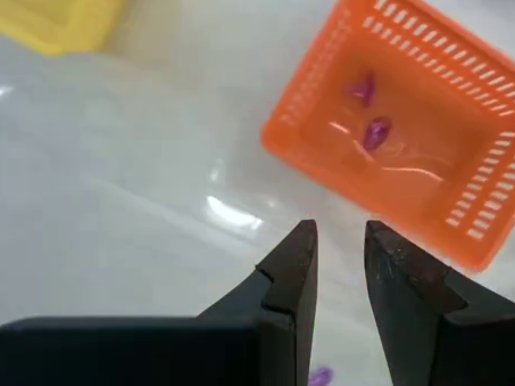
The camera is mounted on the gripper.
Question: Which way along the image's horizontal axis does the orange basket at column 476, row 131 need to go to meet the small purple trinket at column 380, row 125? Reply with left or right.
Answer: left

Question: In the photo, do the fingertips sit to the right or to the left of the yellow basket at column 55, row 11?
Answer: right

Question: To narrow the gap to the yellow basket at column 55, row 11, which vertical direction should the gripper move in the picture?
Answer: up

Question: The yellow basket at column 55, row 11 doesn't move. Which direction in the frame, up or down, does the small purple trinket have to travel to reach it?
Answer: up

